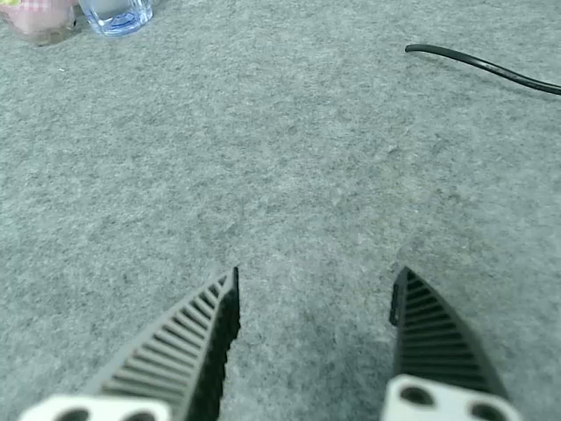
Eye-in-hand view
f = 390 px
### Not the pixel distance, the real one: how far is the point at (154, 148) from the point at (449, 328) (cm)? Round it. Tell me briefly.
Measured point to point, the point at (154, 148) and the point at (449, 328) are 23 centimetres apart.

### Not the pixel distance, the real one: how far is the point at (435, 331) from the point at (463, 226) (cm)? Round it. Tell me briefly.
Measured point to point, the point at (435, 331) and the point at (463, 226) are 13 centimetres apart.

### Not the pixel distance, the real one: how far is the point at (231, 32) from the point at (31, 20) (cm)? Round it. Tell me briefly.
Measured point to point, the point at (231, 32) and the point at (31, 20) are 18 centimetres apart.

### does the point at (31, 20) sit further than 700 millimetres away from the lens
no

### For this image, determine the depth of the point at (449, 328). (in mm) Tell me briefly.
The depth of the point at (449, 328) is 98 millimetres.

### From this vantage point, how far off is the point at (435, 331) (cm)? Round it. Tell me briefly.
Measured from the camera, the point at (435, 331) is 10 centimetres away.

